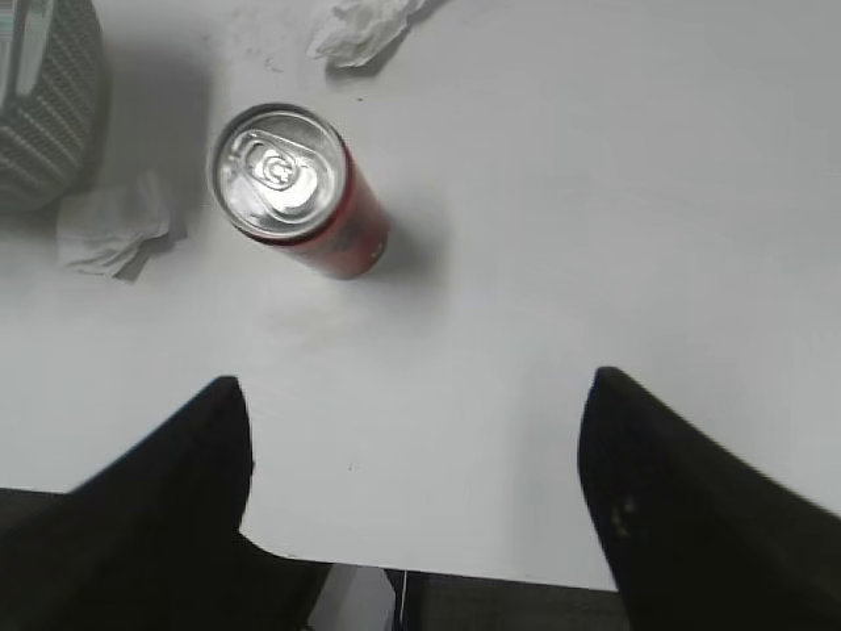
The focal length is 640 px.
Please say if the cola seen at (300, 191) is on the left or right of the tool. The cola seen at (300, 191) is positioned to the gripper's left.
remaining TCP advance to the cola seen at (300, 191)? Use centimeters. Only counting the approach direction, the cola seen at (300, 191) is forward of the fingertip plane by 13.7 cm.
